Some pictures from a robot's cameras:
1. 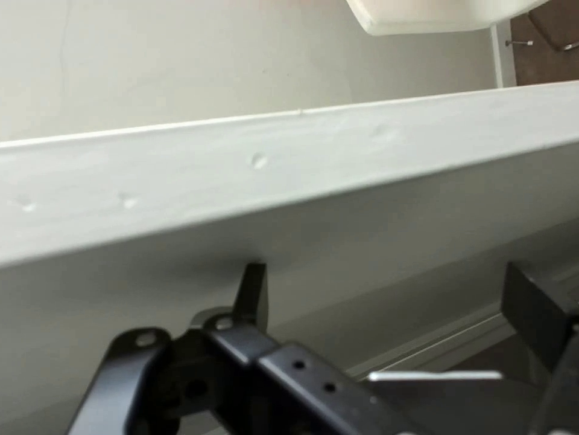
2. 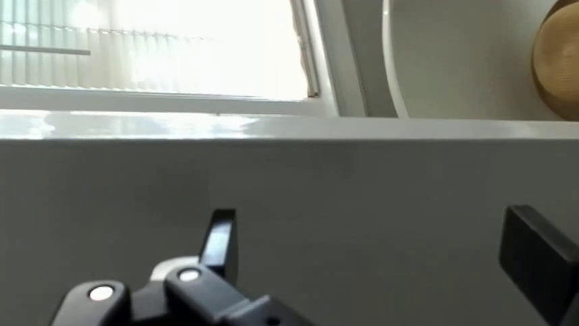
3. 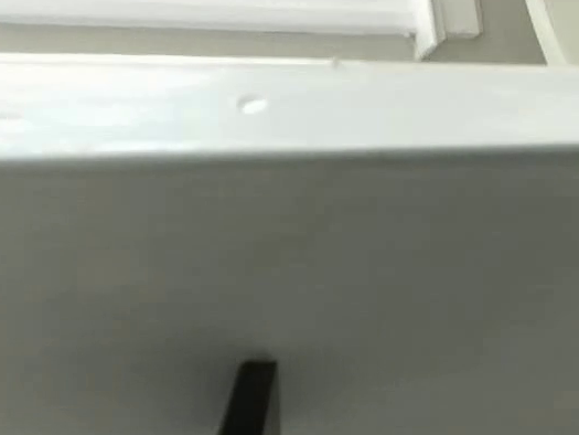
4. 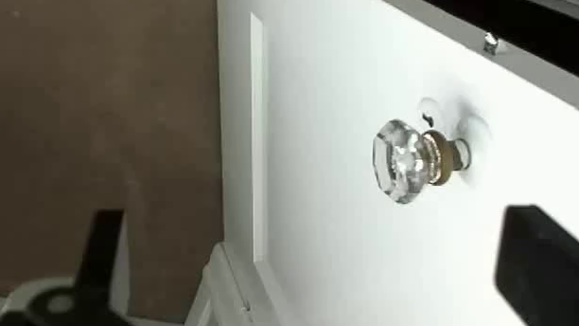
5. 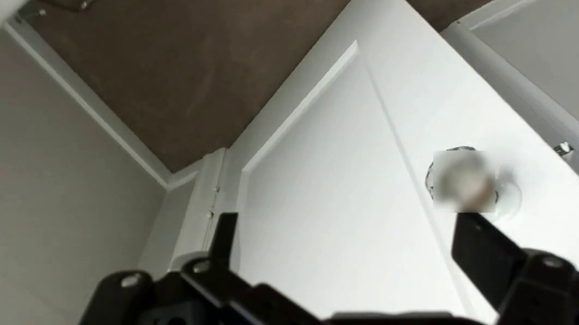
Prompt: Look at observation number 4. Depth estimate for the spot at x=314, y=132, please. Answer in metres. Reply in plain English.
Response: Approximately 0.827 m.

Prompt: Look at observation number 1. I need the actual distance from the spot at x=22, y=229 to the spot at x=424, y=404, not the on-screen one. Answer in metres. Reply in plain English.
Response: They're about 0.101 m apart.

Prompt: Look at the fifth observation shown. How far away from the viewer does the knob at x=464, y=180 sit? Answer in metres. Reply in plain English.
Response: About 0.341 m from the camera.

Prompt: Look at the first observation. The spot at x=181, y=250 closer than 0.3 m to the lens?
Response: Yes

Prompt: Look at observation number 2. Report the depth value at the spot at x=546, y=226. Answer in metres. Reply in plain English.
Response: Somewhere near 0.141 m.

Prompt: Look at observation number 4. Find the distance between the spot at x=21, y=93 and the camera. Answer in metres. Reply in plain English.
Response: Maybe 1.257 m.

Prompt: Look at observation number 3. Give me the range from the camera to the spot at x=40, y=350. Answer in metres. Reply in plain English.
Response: The spot at x=40, y=350 sits about 0.142 m away.

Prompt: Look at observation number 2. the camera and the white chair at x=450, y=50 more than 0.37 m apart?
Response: Yes

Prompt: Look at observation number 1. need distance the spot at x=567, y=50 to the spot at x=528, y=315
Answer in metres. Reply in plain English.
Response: About 1.445 m.

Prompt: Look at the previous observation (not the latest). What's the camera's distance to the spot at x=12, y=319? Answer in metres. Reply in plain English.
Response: Estimated at 0.112 m.

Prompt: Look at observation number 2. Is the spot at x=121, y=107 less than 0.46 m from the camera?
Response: No

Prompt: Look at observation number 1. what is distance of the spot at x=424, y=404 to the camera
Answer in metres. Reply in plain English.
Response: Estimated at 0.087 m.

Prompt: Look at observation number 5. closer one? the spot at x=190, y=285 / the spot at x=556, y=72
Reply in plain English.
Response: I'd say the spot at x=190, y=285.

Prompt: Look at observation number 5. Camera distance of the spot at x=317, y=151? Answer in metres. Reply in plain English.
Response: 0.767 m from the camera.

